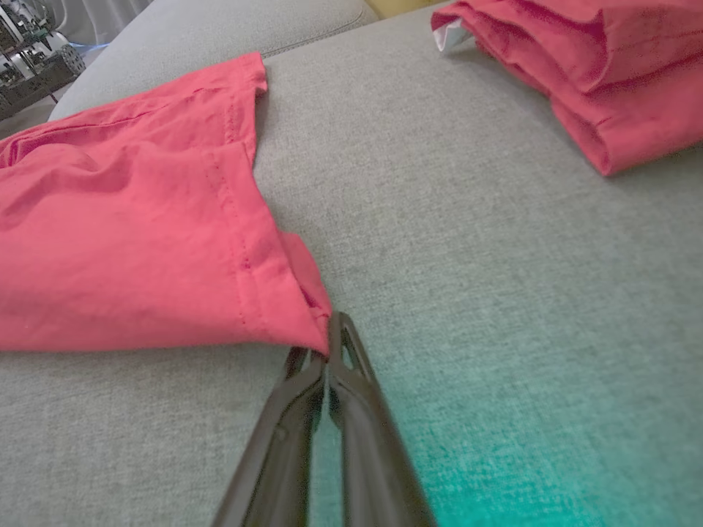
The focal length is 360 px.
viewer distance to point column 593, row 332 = 0.102 meters
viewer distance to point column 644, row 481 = 0.081 meters
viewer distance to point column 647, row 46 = 0.122 meters
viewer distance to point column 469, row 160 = 0.152 meters
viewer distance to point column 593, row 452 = 0.086 meters
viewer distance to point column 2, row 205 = 0.175 meters
